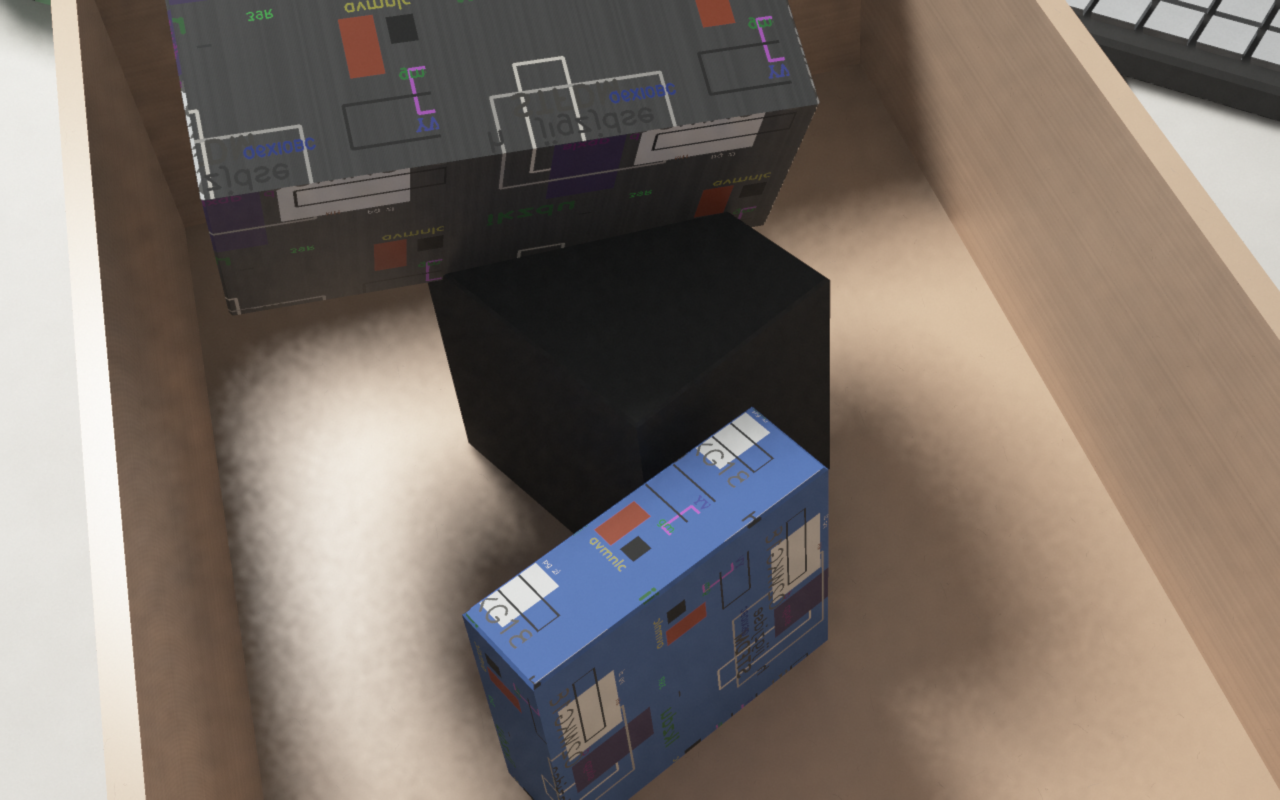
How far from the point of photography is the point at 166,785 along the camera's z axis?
33.5cm

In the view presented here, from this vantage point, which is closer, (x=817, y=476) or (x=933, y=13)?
(x=817, y=476)

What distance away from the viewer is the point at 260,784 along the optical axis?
445 mm

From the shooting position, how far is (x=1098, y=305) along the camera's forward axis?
456mm

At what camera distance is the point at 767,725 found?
1.462 feet

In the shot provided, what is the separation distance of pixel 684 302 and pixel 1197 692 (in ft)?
0.548

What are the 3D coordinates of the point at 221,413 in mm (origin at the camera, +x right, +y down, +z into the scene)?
(-131, 4, 532)

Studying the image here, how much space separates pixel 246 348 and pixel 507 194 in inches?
6.64

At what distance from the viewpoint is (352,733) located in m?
0.454

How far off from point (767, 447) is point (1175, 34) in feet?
0.905

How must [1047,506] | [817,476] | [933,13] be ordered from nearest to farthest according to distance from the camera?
[817,476] → [1047,506] → [933,13]

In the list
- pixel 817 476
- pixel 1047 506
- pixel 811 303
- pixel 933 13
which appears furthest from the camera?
pixel 933 13

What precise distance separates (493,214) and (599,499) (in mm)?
85

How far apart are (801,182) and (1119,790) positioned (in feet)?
0.781

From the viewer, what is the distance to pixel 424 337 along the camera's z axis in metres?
0.546

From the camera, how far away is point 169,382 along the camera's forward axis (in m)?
0.468

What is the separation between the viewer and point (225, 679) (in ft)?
1.423

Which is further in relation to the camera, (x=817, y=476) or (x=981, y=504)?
(x=981, y=504)

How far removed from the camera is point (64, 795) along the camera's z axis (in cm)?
45.3

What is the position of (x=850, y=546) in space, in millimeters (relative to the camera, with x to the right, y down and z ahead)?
(59, 41, 480)

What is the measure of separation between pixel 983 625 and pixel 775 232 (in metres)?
0.163

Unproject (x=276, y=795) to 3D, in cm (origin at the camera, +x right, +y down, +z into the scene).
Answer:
(-9.5, 10.3, 44.4)
